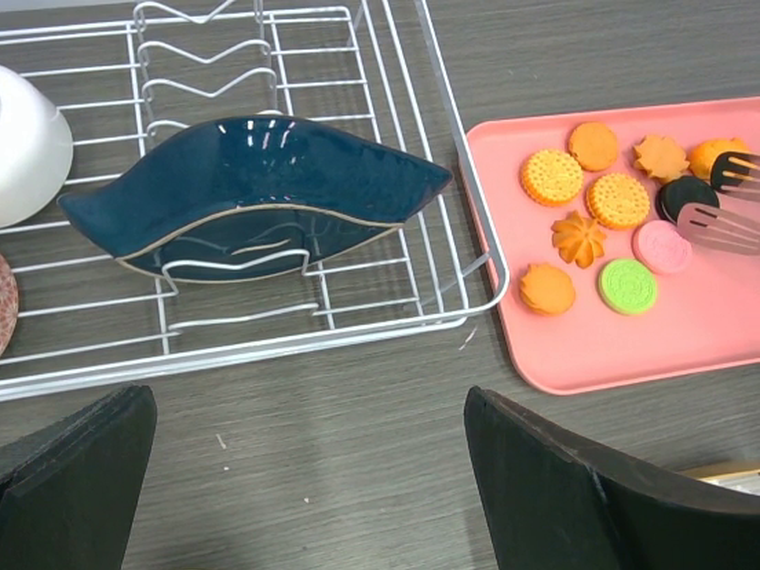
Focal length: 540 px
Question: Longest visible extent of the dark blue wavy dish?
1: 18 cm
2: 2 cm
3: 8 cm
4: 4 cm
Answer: 1: 18 cm

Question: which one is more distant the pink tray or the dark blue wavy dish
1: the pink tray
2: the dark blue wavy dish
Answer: 1: the pink tray

